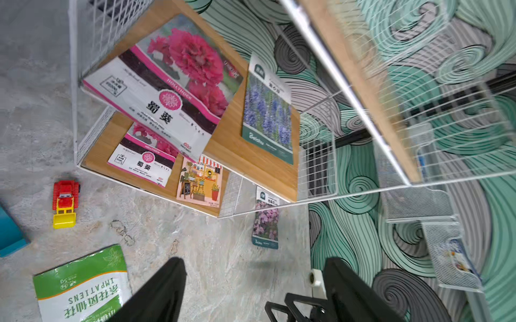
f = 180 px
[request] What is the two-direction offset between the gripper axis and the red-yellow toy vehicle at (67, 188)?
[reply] Left 30.2 centimeters, then down 7.6 centimeters.
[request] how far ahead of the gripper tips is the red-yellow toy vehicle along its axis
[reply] 18.1 centimeters.
